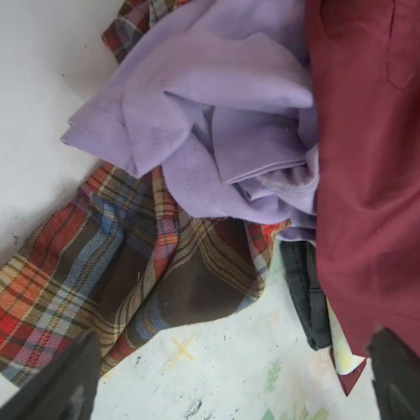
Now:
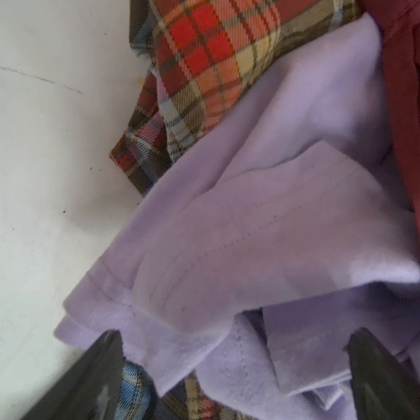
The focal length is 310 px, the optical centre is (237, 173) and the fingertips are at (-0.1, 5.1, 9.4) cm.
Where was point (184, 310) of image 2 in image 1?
[160, 103]
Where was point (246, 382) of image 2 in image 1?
[198, 177]
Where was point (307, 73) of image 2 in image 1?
out of view
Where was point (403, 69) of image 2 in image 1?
out of view
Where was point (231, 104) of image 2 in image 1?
out of view
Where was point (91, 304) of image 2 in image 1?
[91, 115]
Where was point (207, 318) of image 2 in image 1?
[175, 116]
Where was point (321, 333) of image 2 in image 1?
[250, 150]
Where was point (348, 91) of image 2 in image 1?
[281, 1]
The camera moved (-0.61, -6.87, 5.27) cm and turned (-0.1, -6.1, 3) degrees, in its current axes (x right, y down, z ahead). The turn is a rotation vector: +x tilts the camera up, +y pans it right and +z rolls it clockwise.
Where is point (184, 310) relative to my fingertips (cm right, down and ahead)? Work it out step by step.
Match in image 1: (160, 103)
Lens distortion: small
With the camera's turn undone = (160, 103) rotated by (0.1, 6.1, -3) degrees = (191, 107)
Disparity in y = 107 − 310 = -203 px
Pixels from centre = 107 − 173 = -66 px
Depth = (focal length × move down − pixels from centre × move ahead) / disparity = (310 × (-6.87) − (-66) × 5.27) / (-203) = (-2129.7 − (-347.82)) / (-203) = -1781.88 / (-203) = 8.8 cm
Right of the camera ≈ -1.5 cm
Down from the camera ≈ 3.6 cm
From the fingertips = (right, down, depth) − fingertips = (-1.5, 3.6, 8.8) − (-0.1, 5.1, 9.4) = (-1.4, -1.5, -0.6) cm
Between the fingers? maybe
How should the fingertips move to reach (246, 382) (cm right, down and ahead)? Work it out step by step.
Match in image 1: (198, 177)
Lens distortion: small
With the camera's turn undone = (198, 177) rotated by (0.1, 6.1, -3) degrees = (231, 178)
Disparity in y = 178 − 382 = -204 px
Pixels from centre = 178 − 173 = 5 px
Depth = (focal length × move down − pixels from centre × move ahead) / disparity = (310 × (-6.87) − 5 × 5.27) / (-204) = (-2129.7 − 26.35) / (-204) = -2156.05 / (-204) = 10.6 cm
Right of the camera ≈ 0.3 cm
Down from the camera ≈ 6.7 cm
From the fingertips = (right, down, depth) − fingertips = (0.3, 6.7, 10.6) − (-0.1, 5.1, 9.4) = (0.4, 1.6, 1.2) cm
Between the fingers? no
